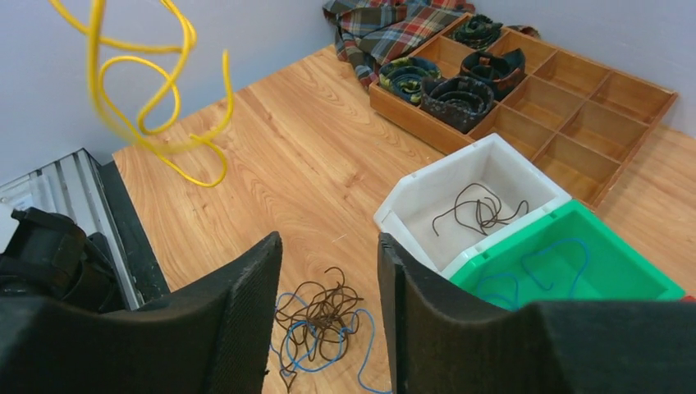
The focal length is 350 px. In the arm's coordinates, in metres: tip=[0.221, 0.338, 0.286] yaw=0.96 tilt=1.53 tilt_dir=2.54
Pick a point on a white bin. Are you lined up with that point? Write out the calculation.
White bin: pixel (487, 163)
Going straight down, the gripper lands at: (362, 377)
Gap right in the image ≈ 0.172 m
Gap up in the image ≈ 0.243 m
Image right, in the arm's axes = (cos(yaw), sin(yaw)) = (cos(0.96), sin(0.96)) = (0.574, 0.819)
Image up, in the arm's axes = (-sin(yaw), cos(yaw)) = (-0.819, 0.574)
Move = gap right * image right + gap up * image up = 0.172 * (0.574, 0.819) + 0.243 * (-0.819, 0.574) = (-0.100, 0.280) m
New position = tip + move = (0.221, 0.338) + (-0.100, 0.280) = (0.121, 0.618) m
Distance to move = sqrt((-0.100)^2 + 0.280^2) = 0.297 m
Lined up (within 0.02 m)? 0.297 >= 0.02, so no
